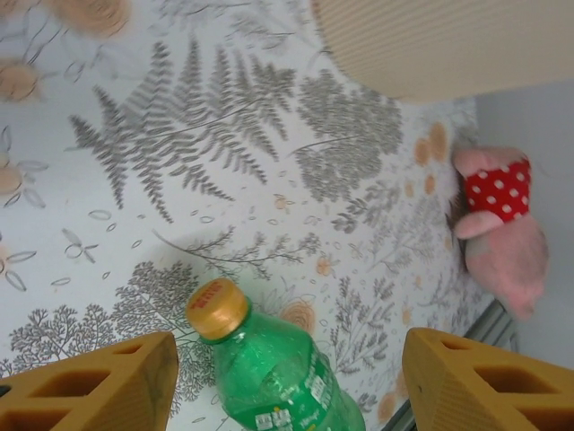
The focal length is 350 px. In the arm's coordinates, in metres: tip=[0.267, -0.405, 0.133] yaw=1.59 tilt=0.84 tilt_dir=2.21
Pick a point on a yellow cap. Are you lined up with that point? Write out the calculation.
Yellow cap: at (216, 310)
Going straight down, the gripper lands at: (134, 285)
Error right in the image: about 0.026 m
Error up in the image: about -0.009 m
Image right, in the arm's axes = (cos(yaw), sin(yaw)) = (cos(1.59), sin(1.59)) = (-0.019, 1.000)
Image up, in the arm's axes = (-sin(yaw), cos(yaw)) = (-1.000, -0.019)
Move = error right * image right + error up * image up = 0.026 * (-0.019, 1.000) + (-0.009) * (-1.000, -0.019) = (0.009, 0.026) m
Target = tip + move = (0.267, -0.405) + (0.009, 0.026) = (0.276, -0.379) m
Length of the move = sqrt(0.009^2 + 0.026^2) = 0.028 m
Lined up (within 0.02 m)? 0.028 >= 0.02, so no
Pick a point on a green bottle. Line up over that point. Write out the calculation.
Green bottle: at (278, 385)
Going straight down, the gripper lands at: (134, 285)
Error right in the image: about 0.055 m
Error up in the image: about -0.053 m
Image right, in the arm's axes = (cos(yaw), sin(yaw)) = (cos(1.59), sin(1.59)) = (-0.019, 1.000)
Image up, in the arm's axes = (-sin(yaw), cos(yaw)) = (-1.000, -0.019)
Move = error right * image right + error up * image up = 0.055 * (-0.019, 1.000) + (-0.053) * (-1.000, -0.019) = (0.052, 0.056) m
Target = tip + move = (0.267, -0.405) + (0.052, 0.056) = (0.319, -0.349) m
Length of the move = sqrt(0.052^2 + 0.056^2) = 0.076 m
Lined up already (within 0.02 m)? 0.076 >= 0.02, so no
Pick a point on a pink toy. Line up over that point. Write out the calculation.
Pink toy: at (507, 249)
Going straight down, the gripper lands at: (134, 285)
Error right in the image: about 0.393 m
Error up in the image: about -0.008 m, ignoring height (the point only appears above the landing spot because of the viewpoint)
Image right, in the arm's axes = (cos(yaw), sin(yaw)) = (cos(1.59), sin(1.59)) = (-0.019, 1.000)
Image up, in the arm's axes = (-sin(yaw), cos(yaw)) = (-1.000, -0.019)
Move = error right * image right + error up * image up = 0.393 * (-0.019, 1.000) + (-0.008) * (-1.000, -0.019) = (0.001, 0.393) m
Target = tip + move = (0.267, -0.405) + (0.001, 0.393) = (0.268, -0.012) m
Length of the move = sqrt(0.001^2 + 0.393^2) = 0.393 m
Lined up already (within 0.02 m)? 0.393 >= 0.02, so no
